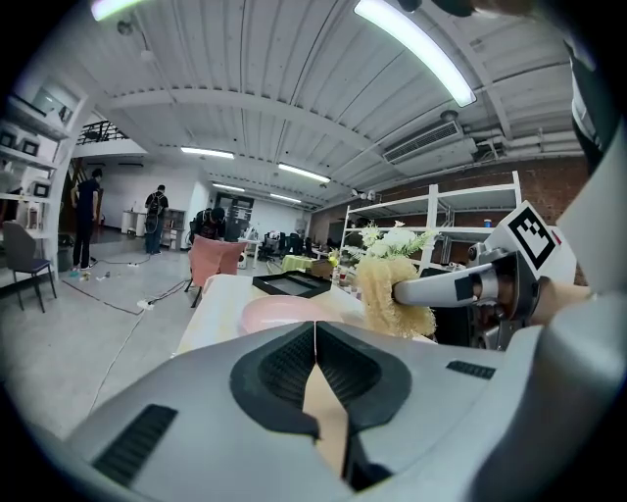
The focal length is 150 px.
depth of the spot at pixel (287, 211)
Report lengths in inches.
213.0

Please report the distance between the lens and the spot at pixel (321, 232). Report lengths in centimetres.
522.9

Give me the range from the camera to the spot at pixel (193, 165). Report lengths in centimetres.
356.6

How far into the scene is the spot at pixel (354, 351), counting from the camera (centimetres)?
6.6

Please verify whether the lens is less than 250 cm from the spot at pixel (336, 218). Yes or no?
no

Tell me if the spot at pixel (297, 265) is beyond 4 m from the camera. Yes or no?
no

